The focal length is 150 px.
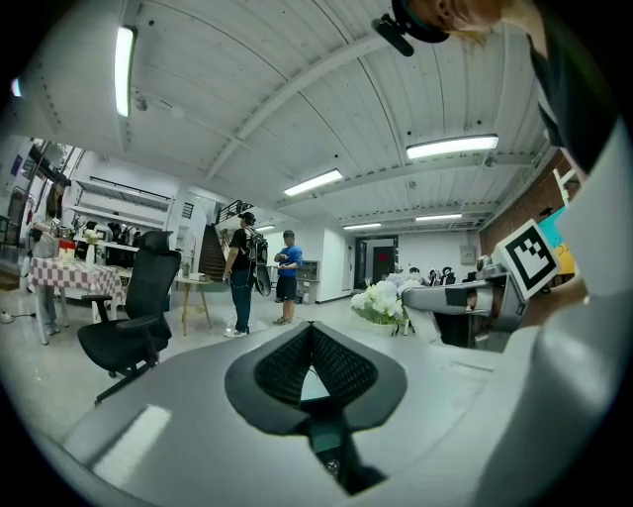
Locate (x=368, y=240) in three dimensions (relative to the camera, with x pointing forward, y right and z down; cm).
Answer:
(541.7, 212.2, -41.2)

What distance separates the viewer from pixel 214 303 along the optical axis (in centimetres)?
289.6

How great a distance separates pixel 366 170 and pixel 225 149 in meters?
2.50

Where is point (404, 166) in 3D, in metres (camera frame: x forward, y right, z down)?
(2.169, 1.607, -1.475)

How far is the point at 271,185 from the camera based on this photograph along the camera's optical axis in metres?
3.29

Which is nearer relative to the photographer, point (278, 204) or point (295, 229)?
point (278, 204)

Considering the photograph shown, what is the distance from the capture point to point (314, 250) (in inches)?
183.76

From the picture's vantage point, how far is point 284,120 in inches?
62.74

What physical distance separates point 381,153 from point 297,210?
9.915 feet

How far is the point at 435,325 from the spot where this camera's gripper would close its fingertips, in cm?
14.2

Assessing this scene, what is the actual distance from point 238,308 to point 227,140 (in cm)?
258.5

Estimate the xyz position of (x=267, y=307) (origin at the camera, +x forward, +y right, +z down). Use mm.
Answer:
(3425, -1084, 1375)

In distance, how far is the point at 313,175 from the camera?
284.7 centimetres

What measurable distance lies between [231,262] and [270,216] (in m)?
3.85

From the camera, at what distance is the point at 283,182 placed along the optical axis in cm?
316.5

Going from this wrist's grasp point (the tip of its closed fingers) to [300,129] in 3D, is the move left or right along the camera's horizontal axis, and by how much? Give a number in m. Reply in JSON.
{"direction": "left", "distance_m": 0.174}

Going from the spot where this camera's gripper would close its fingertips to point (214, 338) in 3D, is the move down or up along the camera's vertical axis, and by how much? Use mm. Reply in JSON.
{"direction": "down", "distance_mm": 1060}

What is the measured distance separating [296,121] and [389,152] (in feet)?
4.83

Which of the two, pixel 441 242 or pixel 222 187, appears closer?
pixel 222 187

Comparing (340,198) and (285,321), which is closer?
(285,321)

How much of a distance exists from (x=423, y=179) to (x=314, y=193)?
2265 millimetres

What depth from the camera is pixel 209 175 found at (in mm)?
2574

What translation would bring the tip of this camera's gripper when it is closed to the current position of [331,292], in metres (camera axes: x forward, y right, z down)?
(4.695, 0.642, 1.323)

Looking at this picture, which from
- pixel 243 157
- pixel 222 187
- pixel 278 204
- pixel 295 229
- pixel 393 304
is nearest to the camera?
pixel 393 304

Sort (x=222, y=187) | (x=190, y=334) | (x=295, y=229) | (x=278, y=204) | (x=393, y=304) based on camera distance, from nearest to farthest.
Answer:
1. (x=393, y=304)
2. (x=190, y=334)
3. (x=222, y=187)
4. (x=278, y=204)
5. (x=295, y=229)

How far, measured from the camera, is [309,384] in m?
0.30

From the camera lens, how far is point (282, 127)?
1.71 meters
